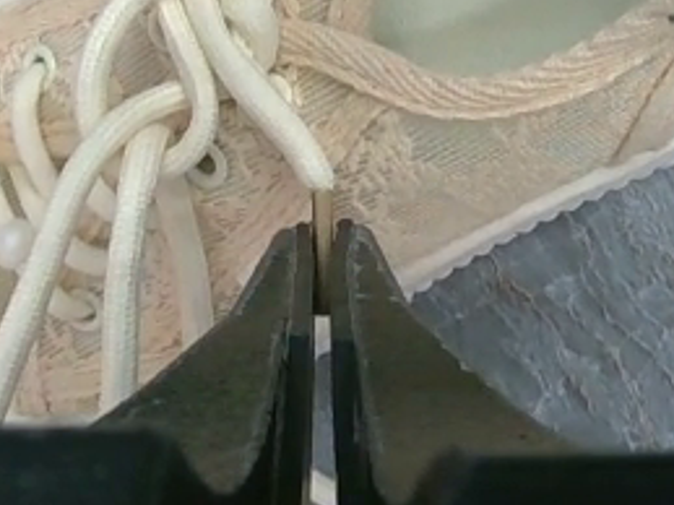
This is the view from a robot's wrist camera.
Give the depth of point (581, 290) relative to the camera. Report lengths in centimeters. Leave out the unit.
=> 21.8
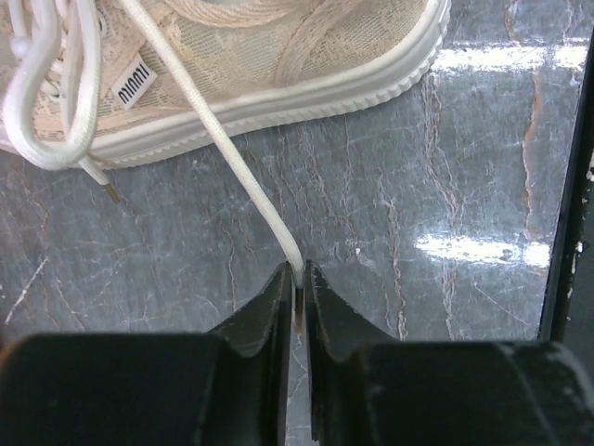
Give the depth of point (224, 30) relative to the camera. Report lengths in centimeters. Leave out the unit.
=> 11.2
